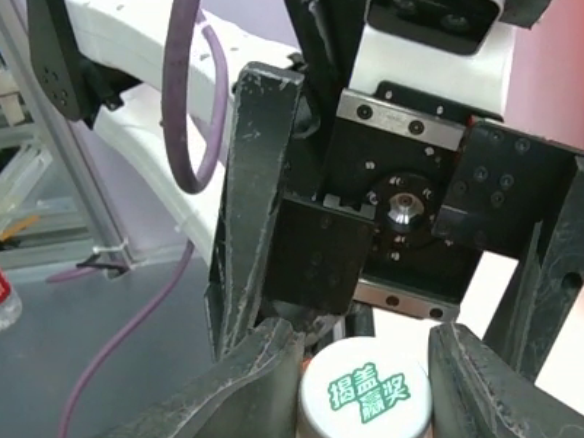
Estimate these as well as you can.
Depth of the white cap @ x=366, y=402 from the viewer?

12.9 cm

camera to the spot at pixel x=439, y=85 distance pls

23.0 cm

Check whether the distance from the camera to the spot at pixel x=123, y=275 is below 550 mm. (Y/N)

N

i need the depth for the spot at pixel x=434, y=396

12.7 cm

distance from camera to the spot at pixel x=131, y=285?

83.9 cm

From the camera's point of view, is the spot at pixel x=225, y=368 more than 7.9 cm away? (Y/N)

Y

